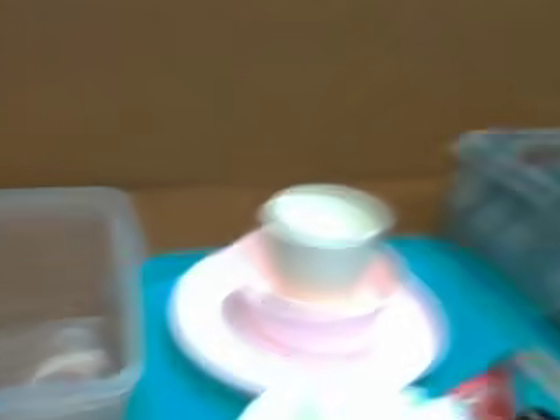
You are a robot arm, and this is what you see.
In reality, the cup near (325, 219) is 8 cm wide.
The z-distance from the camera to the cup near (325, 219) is 39 cm.
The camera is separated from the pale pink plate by 36 cm.
